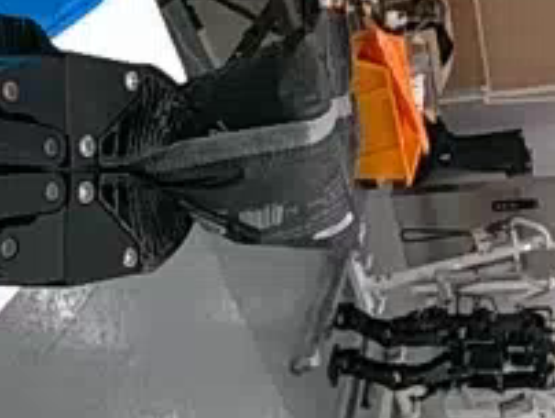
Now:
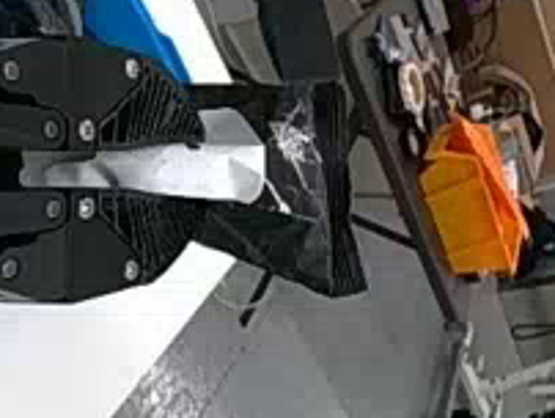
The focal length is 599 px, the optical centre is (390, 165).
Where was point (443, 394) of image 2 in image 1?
[331, 289]
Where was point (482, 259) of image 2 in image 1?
[381, 167]
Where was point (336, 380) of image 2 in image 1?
[228, 271]
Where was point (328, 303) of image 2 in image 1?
hidden
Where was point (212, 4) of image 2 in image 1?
out of view
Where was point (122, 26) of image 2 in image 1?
out of view
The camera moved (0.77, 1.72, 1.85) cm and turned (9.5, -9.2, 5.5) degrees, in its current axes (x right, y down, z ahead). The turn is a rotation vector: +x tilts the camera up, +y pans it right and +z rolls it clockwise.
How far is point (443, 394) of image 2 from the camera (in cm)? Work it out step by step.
Same point in image 1: (331, 289)
Lens distortion: small
With the camera's turn undone = (331, 289) rotated by (-9.5, 9.2, -5.5) degrees = (445, 398)
Parallax in y = 398 − 394 = 4 px, too small to triangulate
Depth by eye ≈ 314.4 cm
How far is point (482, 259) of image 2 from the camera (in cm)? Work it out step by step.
Same point in image 1: (381, 167)
Lens distortion: small
With the camera's turn undone = (381, 167) rotated by (-9.5, 9.2, -5.5) degrees = (484, 264)
Parallax in y = 264 − 259 = 5 px, too small to triangulate
Depth by eye ≈ 141.7 cm
